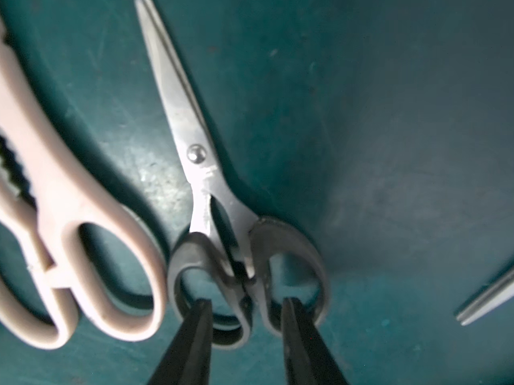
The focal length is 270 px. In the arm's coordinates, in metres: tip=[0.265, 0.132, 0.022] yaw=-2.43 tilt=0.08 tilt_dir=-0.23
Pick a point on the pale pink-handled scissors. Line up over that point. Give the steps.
Pale pink-handled scissors: pixel (13, 116)
Going straight down, the gripper lands at: (245, 306)
Offset right in the picture: about -0.067 m
Offset up in the picture: about 0.067 m
Picture right, in the arm's axes = (cos(yaw), sin(yaw)) = (cos(-2.43), sin(-2.43)) = (-0.757, -0.653)
Picture up, in the arm's axes = (-sin(yaw), cos(yaw)) = (0.653, -0.757)
Move = offset right * picture right + offset up * picture up = -0.067 * (-0.757, -0.653) + 0.067 * (0.653, -0.757) = (0.094, -0.007) m
New position = tip + move = (0.265, 0.132) + (0.094, -0.007) = (0.359, 0.125) m
Length of the move = sqrt(0.094^2 + (-0.007)^2) = 0.094 m
Lined up already (within 0.02 m)? 0.094 >= 0.02, so no
